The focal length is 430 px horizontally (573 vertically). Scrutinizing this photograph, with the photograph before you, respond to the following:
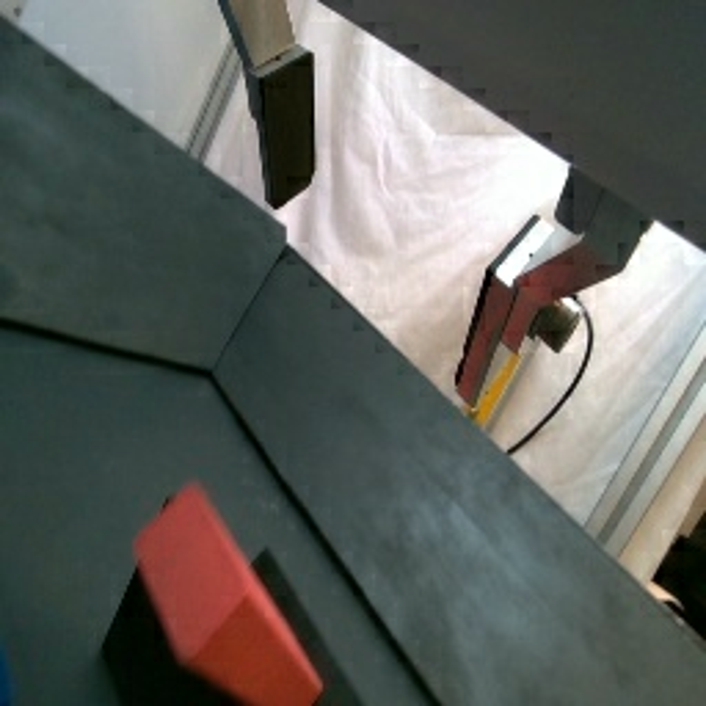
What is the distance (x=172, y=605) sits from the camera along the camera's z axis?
138 mm

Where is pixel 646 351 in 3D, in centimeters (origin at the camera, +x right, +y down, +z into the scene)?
(35.6, -0.4, 50.4)

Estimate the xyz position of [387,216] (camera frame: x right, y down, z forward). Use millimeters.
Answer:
(70, -172, 709)

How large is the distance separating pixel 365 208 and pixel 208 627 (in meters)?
0.655

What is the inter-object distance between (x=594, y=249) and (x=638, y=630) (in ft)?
1.340

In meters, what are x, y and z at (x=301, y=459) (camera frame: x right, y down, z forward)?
(-0.046, 0.084, 0.468)

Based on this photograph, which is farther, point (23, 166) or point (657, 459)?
point (657, 459)

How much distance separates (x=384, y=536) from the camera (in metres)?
0.421

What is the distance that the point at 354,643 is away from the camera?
1.151 feet

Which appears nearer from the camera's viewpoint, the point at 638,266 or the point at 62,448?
the point at 62,448

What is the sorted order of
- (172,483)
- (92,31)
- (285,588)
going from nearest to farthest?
(285,588) < (172,483) < (92,31)

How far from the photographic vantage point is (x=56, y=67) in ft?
1.360

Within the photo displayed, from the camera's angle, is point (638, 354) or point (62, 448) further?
point (638, 354)

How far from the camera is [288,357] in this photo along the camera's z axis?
1.811ft

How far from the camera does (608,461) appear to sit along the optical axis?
0.510 metres

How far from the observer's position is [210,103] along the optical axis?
0.964 meters

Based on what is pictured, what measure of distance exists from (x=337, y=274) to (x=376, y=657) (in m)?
0.486

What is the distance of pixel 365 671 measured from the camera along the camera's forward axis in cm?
33.6

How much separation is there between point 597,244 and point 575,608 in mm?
388

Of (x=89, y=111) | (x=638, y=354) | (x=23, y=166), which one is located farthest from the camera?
(x=638, y=354)

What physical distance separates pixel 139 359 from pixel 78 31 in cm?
63.4

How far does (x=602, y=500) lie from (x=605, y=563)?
83 millimetres

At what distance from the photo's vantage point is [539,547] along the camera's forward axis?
1.367ft
